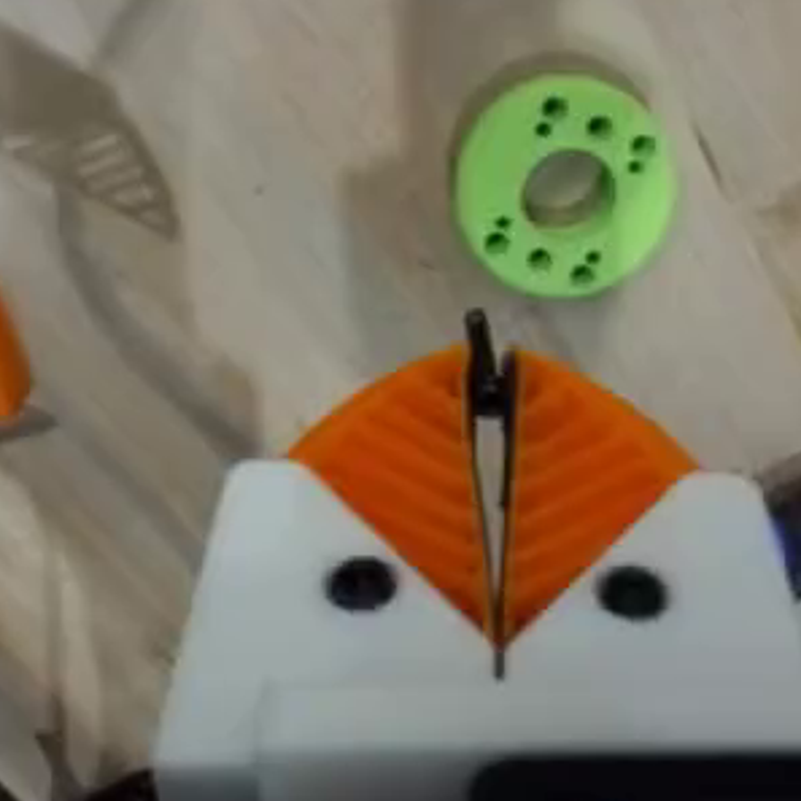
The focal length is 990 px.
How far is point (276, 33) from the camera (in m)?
0.375
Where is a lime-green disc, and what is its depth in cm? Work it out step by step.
Position in the image: (565, 125)
Edges: (454, 184), (675, 184)
Apparent size = 675 − 454 = 221 px
Real size ≈ 8.8 cm
Distance = focal length × real size ÷ apparent size = 990 × 8.8 ÷ 221 = 39.4 cm
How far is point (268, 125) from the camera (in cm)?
38.7
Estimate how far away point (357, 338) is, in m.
0.425
